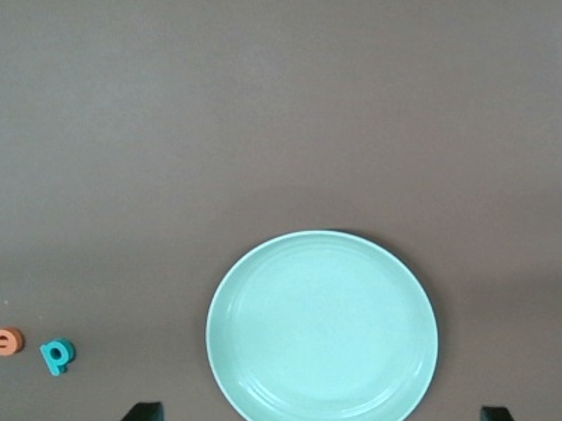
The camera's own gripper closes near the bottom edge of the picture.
gripper tip distance to the empty green plate seen at 320,337	32.2 cm
